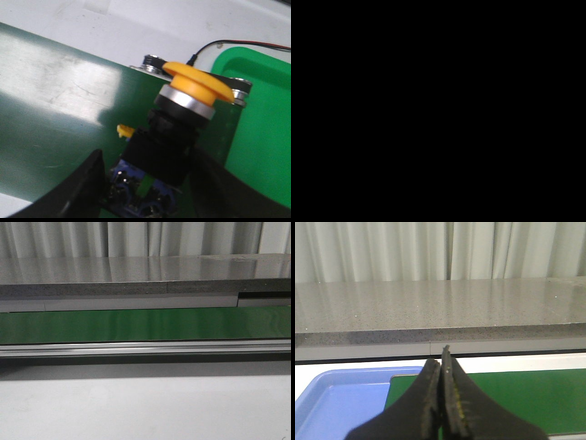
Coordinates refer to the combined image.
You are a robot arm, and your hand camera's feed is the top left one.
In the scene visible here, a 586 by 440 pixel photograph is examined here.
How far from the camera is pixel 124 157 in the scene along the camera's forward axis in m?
0.10

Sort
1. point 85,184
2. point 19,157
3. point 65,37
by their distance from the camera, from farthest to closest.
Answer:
point 65,37, point 19,157, point 85,184

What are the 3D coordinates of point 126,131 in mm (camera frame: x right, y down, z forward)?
(-12, 15, 124)

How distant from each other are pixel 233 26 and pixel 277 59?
66mm

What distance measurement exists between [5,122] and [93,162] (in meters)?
0.11

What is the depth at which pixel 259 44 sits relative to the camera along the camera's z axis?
280 millimetres

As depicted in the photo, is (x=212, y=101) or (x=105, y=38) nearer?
(x=212, y=101)

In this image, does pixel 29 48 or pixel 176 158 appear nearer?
pixel 176 158

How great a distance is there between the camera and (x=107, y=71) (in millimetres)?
179

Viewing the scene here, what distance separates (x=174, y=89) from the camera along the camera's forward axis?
99mm

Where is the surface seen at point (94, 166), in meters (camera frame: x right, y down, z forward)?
(-0.022, 0.026, 0.095)

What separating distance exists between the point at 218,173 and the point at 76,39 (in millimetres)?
231

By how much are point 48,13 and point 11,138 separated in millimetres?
158

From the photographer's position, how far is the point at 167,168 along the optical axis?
9.7cm

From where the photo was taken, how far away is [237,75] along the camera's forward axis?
0.931 ft

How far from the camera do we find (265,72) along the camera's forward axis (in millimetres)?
270

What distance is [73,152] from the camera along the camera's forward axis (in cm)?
17.4

